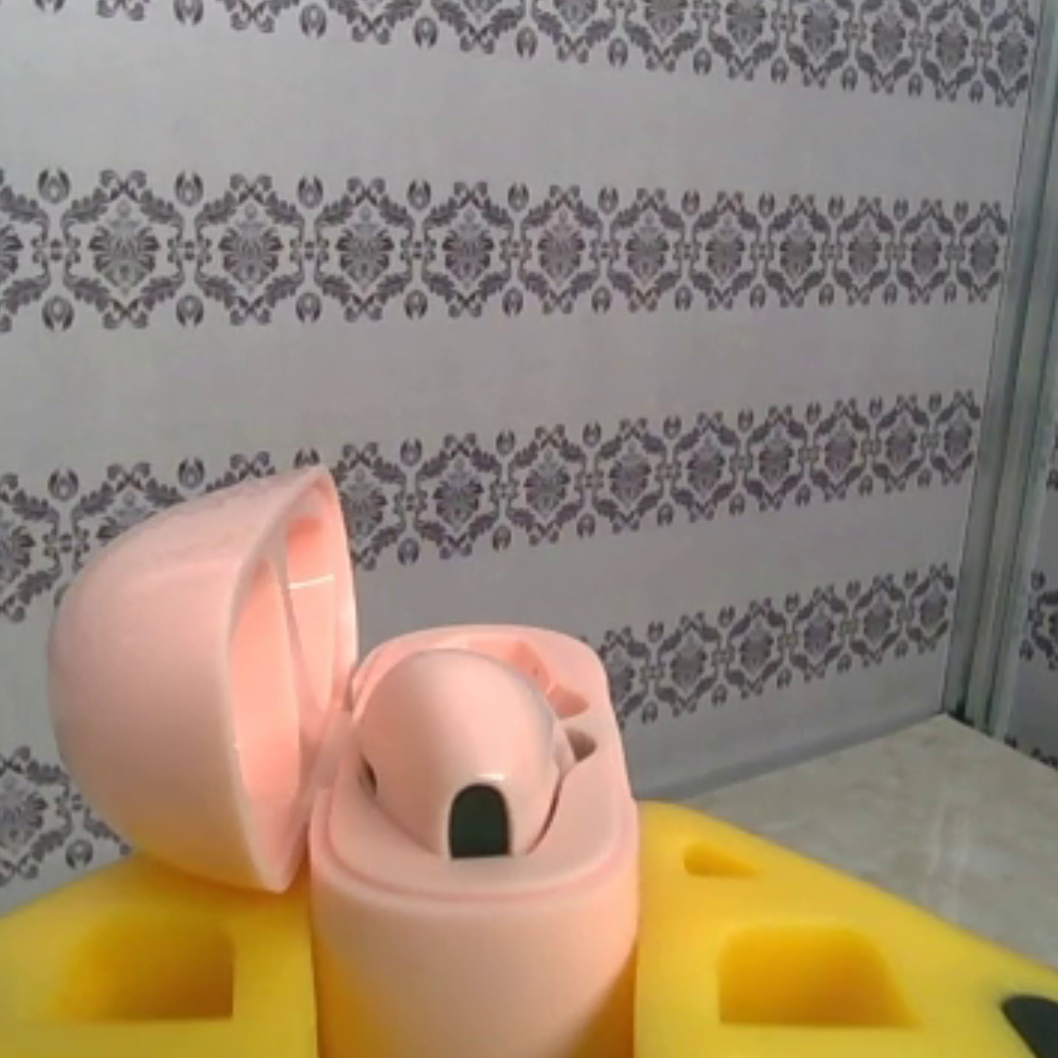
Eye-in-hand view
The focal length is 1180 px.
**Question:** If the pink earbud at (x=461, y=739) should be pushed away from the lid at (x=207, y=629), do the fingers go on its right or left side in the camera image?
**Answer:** Left

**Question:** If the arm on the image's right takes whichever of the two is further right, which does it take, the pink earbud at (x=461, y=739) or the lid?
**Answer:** The pink earbud

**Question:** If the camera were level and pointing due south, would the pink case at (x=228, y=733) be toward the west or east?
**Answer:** East

